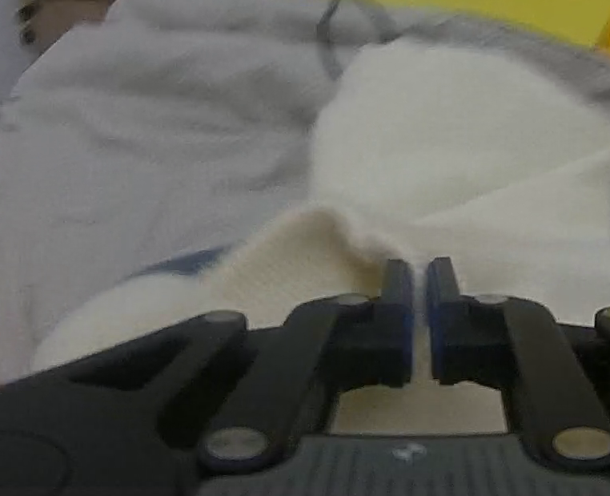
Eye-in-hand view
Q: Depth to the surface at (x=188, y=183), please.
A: About 44.2 cm.
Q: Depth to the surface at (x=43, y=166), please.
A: About 47.3 cm.
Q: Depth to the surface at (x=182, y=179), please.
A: About 44.4 cm.
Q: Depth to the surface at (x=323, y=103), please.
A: About 47.2 cm.
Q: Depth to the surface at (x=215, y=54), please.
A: About 50.8 cm.
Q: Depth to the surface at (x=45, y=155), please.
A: About 48.2 cm.
